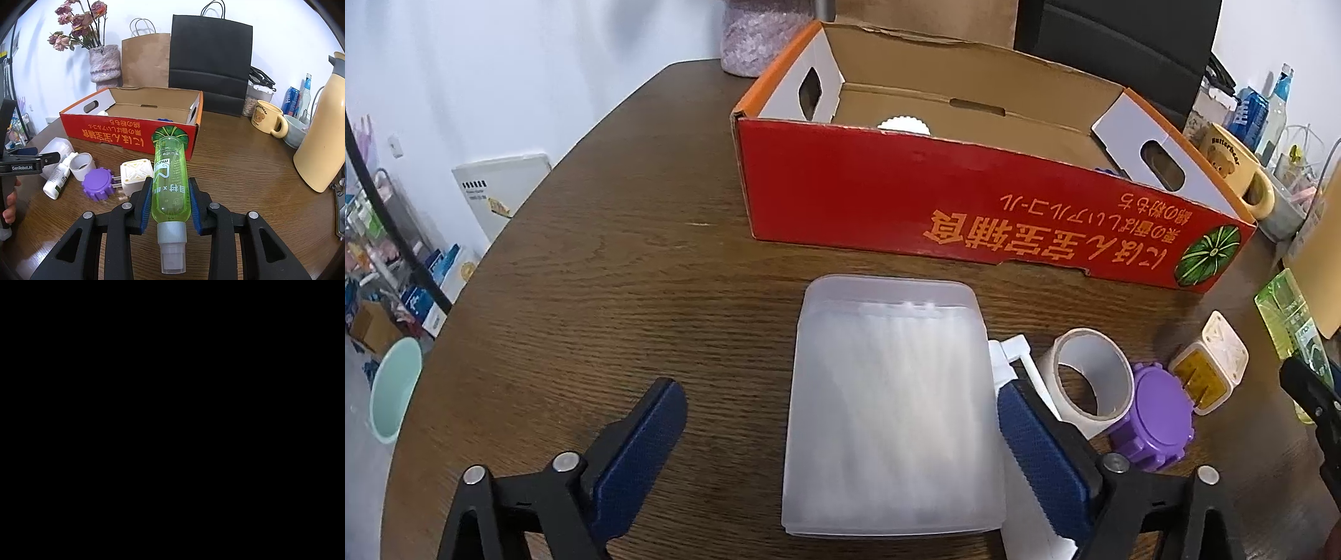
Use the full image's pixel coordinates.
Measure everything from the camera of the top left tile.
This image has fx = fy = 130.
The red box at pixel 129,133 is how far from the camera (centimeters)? 21.5cm.
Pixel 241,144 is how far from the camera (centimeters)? 27.1cm.
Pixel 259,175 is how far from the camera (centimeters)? 19.7cm.
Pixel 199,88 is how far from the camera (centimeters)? 37.8cm.
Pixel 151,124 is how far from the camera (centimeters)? 19.4cm.
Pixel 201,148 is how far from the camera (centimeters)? 25.4cm.
